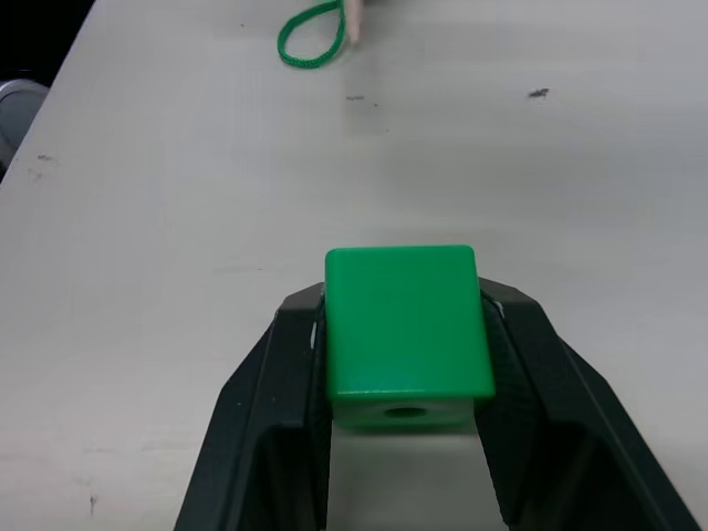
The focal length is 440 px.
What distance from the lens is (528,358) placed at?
0.065 metres

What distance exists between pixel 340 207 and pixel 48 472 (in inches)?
3.65

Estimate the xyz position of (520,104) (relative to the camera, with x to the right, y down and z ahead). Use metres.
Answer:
(0.055, -0.052, 0.142)

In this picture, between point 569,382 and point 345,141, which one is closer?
point 569,382

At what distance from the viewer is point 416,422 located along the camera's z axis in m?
0.086

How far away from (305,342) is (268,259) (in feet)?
0.167

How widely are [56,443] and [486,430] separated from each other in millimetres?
92

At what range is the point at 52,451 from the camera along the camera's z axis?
9.4cm

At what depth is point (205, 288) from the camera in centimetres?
11.1

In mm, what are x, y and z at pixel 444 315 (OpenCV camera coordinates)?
(16, 9, 74)

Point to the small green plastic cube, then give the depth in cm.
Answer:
(406, 330), 7.4 cm

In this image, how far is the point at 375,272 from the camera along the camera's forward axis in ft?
0.265

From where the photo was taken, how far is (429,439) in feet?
0.250

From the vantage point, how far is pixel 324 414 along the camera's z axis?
0.072 m

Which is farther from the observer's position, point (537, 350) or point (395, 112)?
point (395, 112)

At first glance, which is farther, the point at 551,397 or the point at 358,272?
the point at 358,272

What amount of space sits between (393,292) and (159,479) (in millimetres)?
65

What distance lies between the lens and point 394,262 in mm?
82
